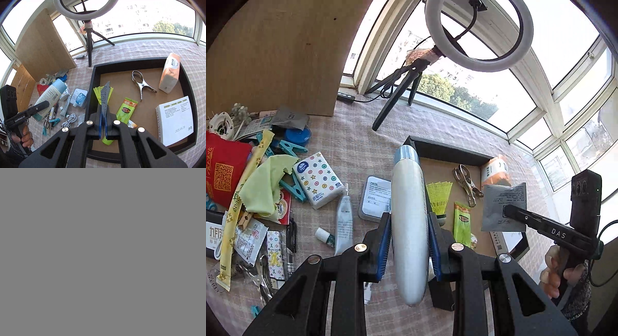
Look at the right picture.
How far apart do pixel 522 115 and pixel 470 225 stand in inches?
31.08

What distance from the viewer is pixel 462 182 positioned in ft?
1.21

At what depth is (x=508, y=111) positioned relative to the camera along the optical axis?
662mm

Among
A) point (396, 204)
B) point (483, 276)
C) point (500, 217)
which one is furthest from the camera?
point (500, 217)

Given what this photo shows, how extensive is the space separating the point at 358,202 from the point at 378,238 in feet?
0.55

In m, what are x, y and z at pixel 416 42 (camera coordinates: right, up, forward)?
(0.021, 0.362, 0.320)

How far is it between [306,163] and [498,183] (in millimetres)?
419

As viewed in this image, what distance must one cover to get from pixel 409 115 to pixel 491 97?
0.42 m

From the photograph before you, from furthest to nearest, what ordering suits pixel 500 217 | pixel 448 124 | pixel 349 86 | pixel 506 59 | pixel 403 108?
pixel 448 124 > pixel 403 108 > pixel 349 86 > pixel 506 59 > pixel 500 217

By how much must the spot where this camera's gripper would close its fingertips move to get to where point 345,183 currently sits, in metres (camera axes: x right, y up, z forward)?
(-0.105, 0.021, 0.116)

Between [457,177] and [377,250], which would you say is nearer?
[377,250]

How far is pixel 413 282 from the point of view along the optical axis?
0.08 m

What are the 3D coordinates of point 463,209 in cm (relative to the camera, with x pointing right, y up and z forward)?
(12.1, -7.6, 33.5)

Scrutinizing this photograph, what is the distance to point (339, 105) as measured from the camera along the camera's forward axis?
323 millimetres

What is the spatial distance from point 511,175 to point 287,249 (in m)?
0.78

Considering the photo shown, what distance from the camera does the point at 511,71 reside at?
432 millimetres

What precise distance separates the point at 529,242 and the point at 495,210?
45.3cm

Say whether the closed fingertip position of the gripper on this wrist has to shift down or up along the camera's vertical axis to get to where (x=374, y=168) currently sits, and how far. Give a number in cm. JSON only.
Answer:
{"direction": "up", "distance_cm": 4.7}

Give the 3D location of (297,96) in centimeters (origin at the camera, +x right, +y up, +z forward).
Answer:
(-22.1, 15.5, 22.7)

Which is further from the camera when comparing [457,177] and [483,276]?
[457,177]

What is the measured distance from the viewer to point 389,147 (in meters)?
0.33

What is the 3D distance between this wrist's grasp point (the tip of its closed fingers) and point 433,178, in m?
0.22

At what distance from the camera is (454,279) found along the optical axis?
6.4 cm

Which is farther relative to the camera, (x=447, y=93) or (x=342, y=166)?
(x=447, y=93)

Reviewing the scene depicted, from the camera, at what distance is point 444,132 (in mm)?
475

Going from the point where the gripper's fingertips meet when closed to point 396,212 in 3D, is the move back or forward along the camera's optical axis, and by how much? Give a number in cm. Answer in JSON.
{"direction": "back", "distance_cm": 2.2}

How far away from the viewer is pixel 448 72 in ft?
1.44
